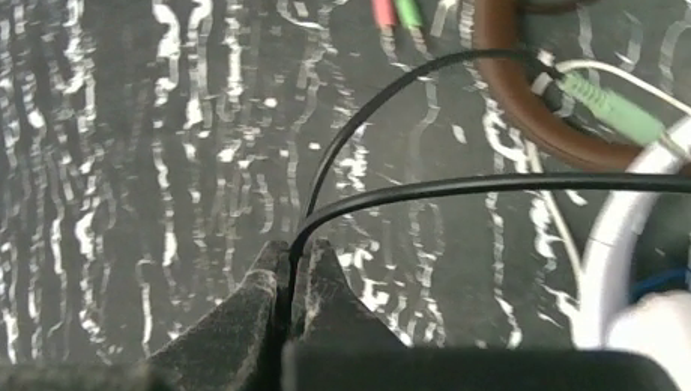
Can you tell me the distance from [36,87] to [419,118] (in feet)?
1.452

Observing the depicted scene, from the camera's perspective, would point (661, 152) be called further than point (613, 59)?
No

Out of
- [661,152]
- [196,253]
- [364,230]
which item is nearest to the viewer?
[661,152]

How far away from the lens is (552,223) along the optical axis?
32.4 cm

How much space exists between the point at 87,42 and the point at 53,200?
6.25 inches

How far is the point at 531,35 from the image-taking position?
12.80 inches

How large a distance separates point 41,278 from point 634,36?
57.8cm

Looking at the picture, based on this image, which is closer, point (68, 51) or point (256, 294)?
point (256, 294)

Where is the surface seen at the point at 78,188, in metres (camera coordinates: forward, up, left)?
(0.594, 0.006, 0.246)

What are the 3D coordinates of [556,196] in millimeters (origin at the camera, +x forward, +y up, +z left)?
(321, 0, -103)

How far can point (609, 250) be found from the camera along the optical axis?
251 mm

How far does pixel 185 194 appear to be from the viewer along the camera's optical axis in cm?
49.8

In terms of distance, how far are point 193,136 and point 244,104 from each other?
2.39 inches

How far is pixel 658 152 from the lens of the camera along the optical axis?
23.4 centimetres

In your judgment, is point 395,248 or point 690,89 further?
point 395,248

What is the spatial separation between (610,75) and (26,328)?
0.614m

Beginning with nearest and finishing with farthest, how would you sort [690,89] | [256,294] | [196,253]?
[256,294] → [690,89] → [196,253]

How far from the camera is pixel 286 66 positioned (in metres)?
0.427

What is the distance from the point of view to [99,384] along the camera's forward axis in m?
0.033

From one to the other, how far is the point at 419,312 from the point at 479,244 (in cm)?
5.6

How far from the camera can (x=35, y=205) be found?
2.120 ft

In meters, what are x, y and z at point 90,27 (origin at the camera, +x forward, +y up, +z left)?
(0.569, 0.149, 0.227)

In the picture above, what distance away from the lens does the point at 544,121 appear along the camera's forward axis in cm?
29.5
